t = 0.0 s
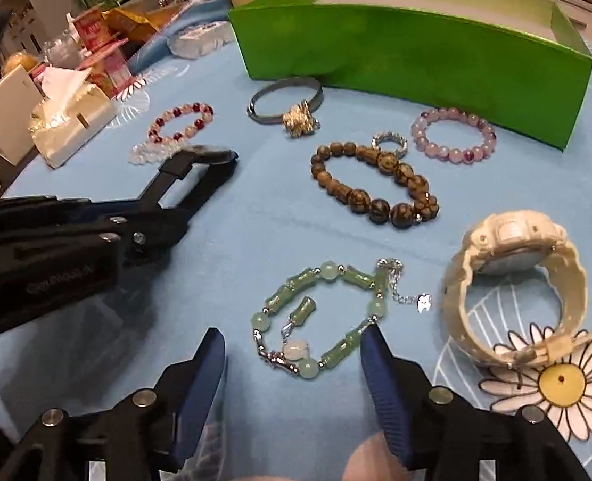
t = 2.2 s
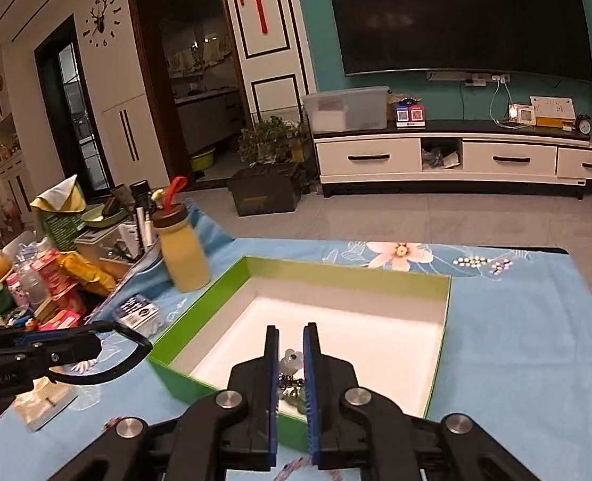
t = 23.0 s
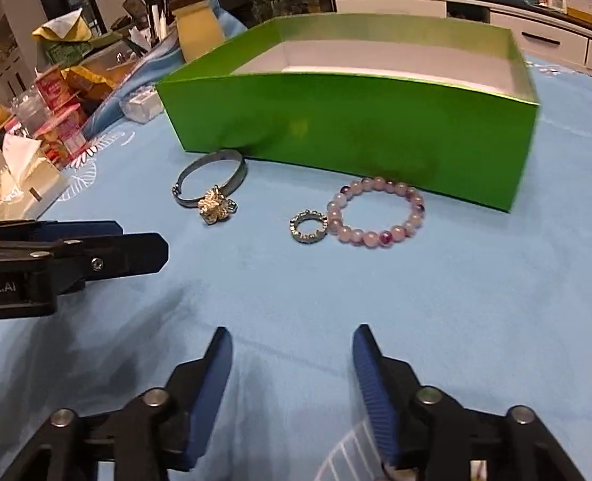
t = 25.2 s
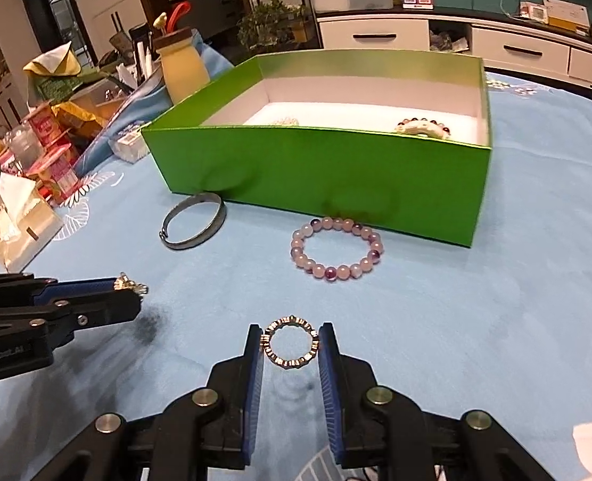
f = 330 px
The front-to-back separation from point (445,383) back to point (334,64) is 7.9 inches.
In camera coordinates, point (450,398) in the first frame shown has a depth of 2.7 inches.
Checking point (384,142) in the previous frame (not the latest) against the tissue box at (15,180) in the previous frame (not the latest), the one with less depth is point (384,142) in the previous frame (not the latest).
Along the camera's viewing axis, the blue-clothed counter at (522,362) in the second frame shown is 10.9 inches out.
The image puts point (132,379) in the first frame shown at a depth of 5.1 inches.
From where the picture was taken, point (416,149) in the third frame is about 6.9 inches away.
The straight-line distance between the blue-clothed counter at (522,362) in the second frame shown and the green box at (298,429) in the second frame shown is 10.0 inches.
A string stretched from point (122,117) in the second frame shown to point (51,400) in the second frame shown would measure 113.5 inches.
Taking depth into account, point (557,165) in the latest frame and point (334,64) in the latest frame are 10.4 inches apart.
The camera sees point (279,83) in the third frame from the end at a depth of 79.1 inches.
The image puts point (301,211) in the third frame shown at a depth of 7.9 inches.
